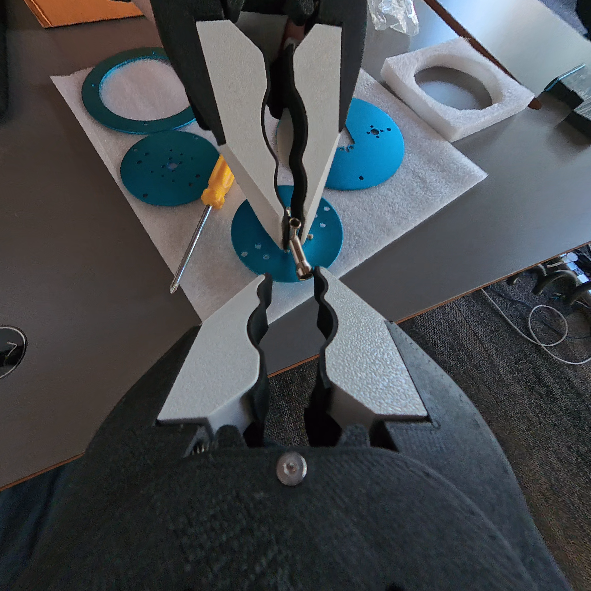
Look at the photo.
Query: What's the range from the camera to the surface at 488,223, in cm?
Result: 21.5 cm
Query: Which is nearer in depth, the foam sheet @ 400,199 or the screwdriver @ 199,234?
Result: the screwdriver
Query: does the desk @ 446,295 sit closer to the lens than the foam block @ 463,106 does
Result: yes
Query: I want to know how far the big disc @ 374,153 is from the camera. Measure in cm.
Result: 22.9 cm
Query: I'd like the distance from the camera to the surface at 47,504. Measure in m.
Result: 0.236 m
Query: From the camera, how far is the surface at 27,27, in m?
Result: 0.263 m
